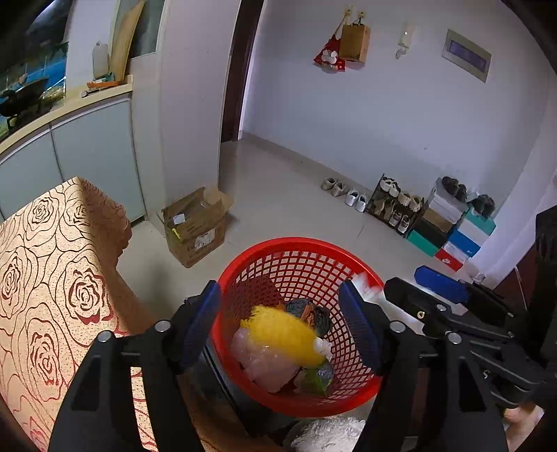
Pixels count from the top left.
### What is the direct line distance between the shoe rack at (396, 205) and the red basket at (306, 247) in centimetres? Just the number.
143.5

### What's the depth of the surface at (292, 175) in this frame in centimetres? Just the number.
176.7

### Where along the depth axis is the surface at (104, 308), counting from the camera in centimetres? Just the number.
14.0

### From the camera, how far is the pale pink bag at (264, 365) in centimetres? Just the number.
19.2

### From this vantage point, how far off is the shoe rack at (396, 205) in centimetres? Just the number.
141.1

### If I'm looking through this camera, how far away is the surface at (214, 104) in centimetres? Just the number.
73.8

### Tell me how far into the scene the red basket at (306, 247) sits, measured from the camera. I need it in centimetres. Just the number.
26.7

